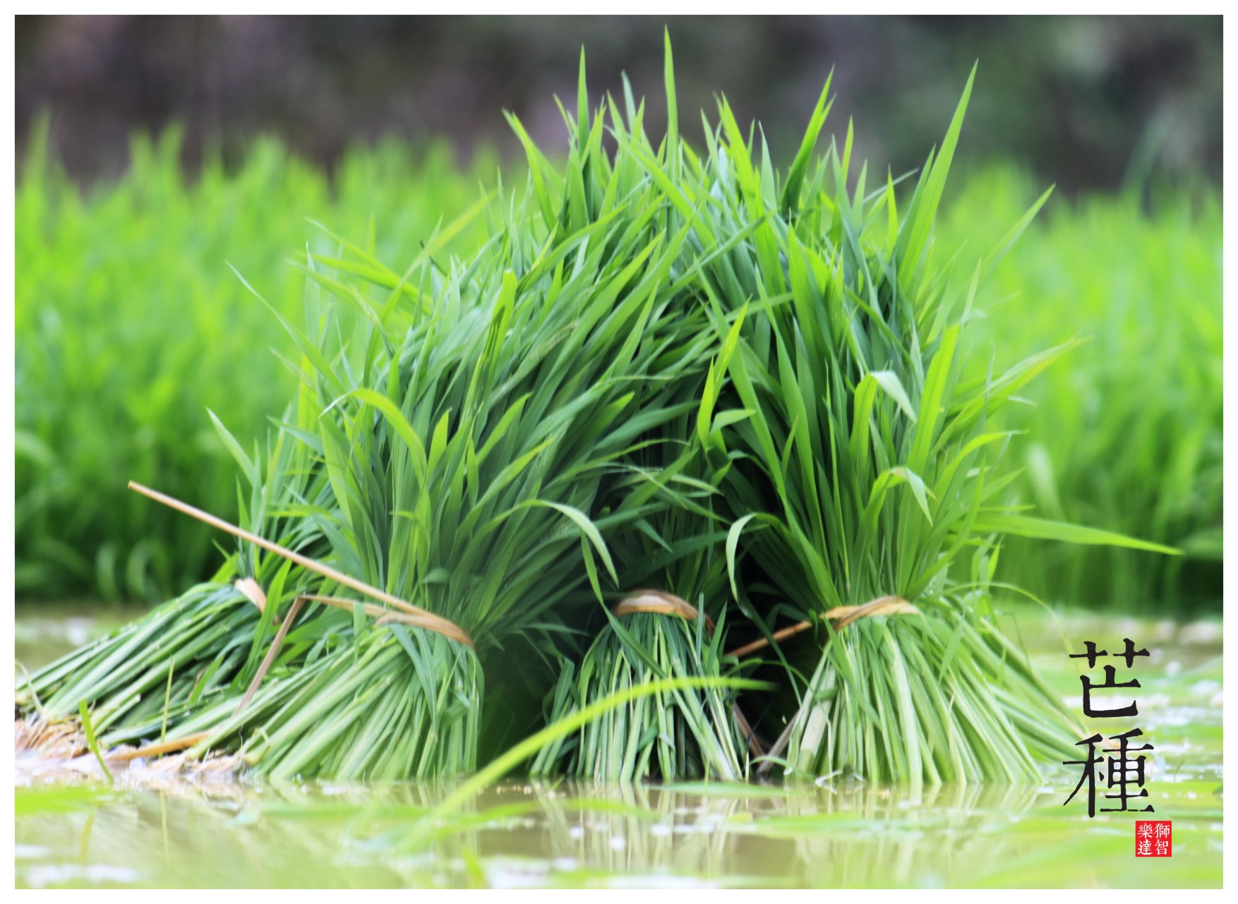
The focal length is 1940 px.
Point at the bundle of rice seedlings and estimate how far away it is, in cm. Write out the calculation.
Pixel: (875, 478)
Endpoints: (821, 106), (935, 780)
Span in pixels = √((935 − 821)² + (780 − 106)²) = 684 px
Actual span ≈ 34.0 cm
Distance = focal length × actual span ÷ span in pixels = 1940 × 34.0 ÷ 684 = 96.4 cm
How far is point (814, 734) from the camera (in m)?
0.953
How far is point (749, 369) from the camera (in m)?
0.951
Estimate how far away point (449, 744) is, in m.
0.947
